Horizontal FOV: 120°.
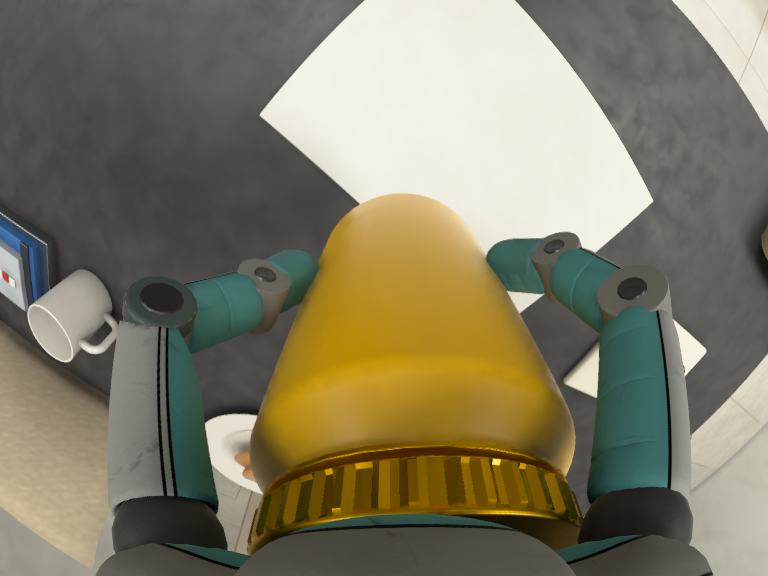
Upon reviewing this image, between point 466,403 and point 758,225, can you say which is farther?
point 758,225

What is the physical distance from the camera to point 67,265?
0.390 metres

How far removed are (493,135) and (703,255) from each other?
0.331 m

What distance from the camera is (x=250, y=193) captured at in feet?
1.116

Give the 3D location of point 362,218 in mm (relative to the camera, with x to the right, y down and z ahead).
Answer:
(-10, -33, 171)

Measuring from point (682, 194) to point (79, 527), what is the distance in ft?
2.988

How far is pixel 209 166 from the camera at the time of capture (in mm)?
326

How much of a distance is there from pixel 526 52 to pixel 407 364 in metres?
0.316

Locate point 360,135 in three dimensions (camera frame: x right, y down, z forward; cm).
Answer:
(-2.1, -13.6, 30.8)

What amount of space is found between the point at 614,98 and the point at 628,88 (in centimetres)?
2.1

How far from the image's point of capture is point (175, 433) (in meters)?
0.061

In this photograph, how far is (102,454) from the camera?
42.8cm

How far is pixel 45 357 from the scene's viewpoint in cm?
48.7

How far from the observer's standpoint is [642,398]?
0.059m

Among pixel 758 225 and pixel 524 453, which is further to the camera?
pixel 758 225

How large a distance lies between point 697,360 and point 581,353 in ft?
0.767

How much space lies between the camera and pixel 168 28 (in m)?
0.252

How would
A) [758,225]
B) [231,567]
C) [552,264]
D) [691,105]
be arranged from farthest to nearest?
[758,225], [691,105], [552,264], [231,567]

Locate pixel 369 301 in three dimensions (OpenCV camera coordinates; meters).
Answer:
(-0.004, 0.004, 0.096)

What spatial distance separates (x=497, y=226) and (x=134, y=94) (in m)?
0.403

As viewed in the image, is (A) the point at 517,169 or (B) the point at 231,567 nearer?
(B) the point at 231,567

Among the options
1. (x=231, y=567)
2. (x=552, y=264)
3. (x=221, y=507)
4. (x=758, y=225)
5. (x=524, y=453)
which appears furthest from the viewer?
(x=221, y=507)

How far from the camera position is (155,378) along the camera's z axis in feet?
0.221
